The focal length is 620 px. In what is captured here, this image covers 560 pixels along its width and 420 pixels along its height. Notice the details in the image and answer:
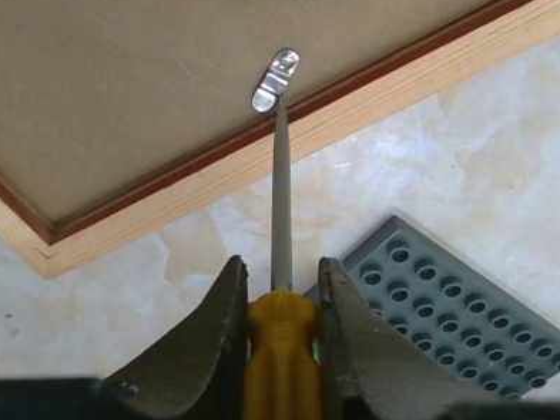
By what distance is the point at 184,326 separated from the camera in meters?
0.101

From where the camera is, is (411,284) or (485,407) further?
(411,284)

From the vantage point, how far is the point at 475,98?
222mm

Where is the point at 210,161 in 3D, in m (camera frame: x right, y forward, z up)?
(-0.024, 0.217, 0.017)

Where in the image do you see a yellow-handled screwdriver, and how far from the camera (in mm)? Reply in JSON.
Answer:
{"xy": [284, 395], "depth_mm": 99}

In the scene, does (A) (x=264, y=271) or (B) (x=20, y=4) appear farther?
(A) (x=264, y=271)

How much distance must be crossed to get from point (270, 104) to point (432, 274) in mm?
106

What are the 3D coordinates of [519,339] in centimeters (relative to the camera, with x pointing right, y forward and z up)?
(11.1, 28.6, -6.0)

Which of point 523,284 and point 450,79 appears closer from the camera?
point 450,79

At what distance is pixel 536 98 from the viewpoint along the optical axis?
0.222m

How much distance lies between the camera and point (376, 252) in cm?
25.7

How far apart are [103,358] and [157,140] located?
0.135m

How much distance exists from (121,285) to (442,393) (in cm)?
22.2

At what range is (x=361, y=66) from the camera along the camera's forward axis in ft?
0.671

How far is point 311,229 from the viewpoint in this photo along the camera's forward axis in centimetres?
25.7

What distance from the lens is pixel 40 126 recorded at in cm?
21.8

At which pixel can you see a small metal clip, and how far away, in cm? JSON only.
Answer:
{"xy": [275, 81], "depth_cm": 20.7}

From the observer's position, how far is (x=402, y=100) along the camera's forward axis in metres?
0.201
